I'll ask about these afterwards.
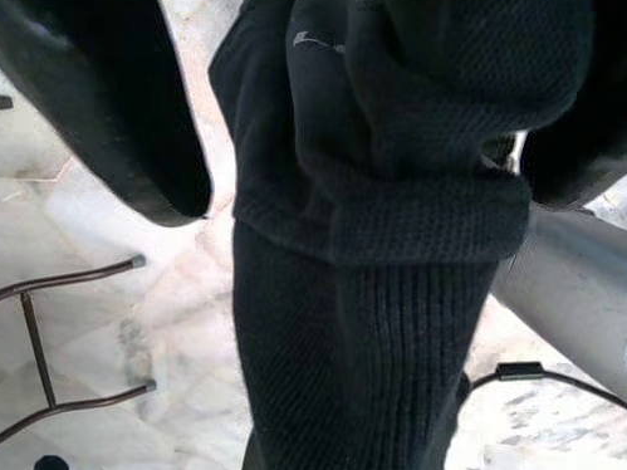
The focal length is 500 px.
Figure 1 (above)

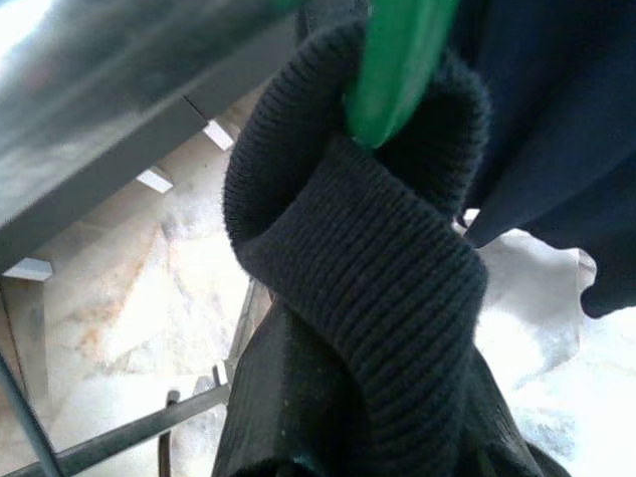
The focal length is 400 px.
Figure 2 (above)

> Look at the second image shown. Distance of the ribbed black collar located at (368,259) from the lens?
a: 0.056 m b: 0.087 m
a
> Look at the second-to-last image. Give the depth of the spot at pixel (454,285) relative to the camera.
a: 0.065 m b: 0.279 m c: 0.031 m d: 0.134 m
a
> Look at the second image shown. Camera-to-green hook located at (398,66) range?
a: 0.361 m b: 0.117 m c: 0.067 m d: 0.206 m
c
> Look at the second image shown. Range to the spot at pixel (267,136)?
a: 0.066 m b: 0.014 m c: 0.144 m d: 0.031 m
a
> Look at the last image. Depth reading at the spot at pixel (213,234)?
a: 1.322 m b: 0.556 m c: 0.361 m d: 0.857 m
d
